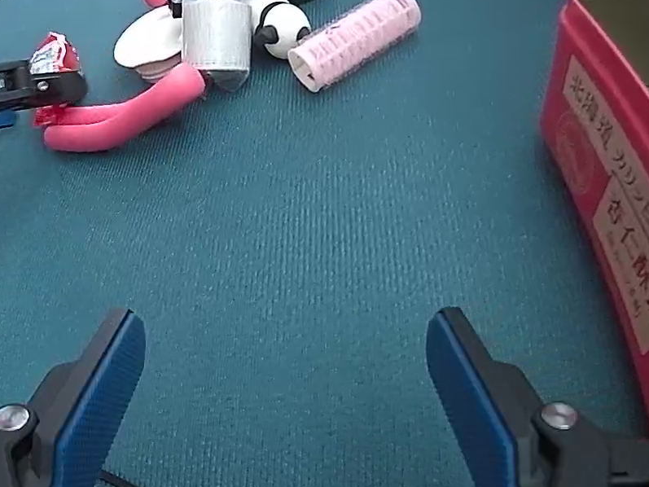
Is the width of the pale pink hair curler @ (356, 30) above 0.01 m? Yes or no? yes
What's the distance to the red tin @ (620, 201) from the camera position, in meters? 0.12 m
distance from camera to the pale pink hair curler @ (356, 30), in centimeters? 23 cm
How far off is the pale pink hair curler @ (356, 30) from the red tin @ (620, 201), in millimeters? 152 mm
